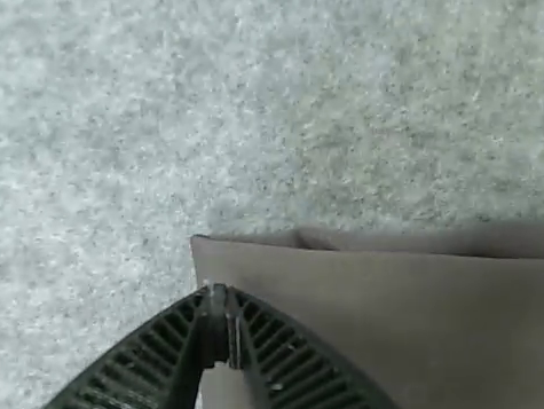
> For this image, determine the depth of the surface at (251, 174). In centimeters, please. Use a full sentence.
From the viewpoint of this photo, the surface at (251, 174) is 14.6 cm away.
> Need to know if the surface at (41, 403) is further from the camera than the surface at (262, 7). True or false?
True
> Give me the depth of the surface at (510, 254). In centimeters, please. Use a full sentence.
Along the camera's viewing axis, the surface at (510, 254) is 15.3 cm out.
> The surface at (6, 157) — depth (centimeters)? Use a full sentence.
From where the picture was taken, the surface at (6, 157) is about 13.9 cm away.
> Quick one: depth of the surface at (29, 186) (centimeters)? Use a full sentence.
The camera is separated from the surface at (29, 186) by 14.2 cm.
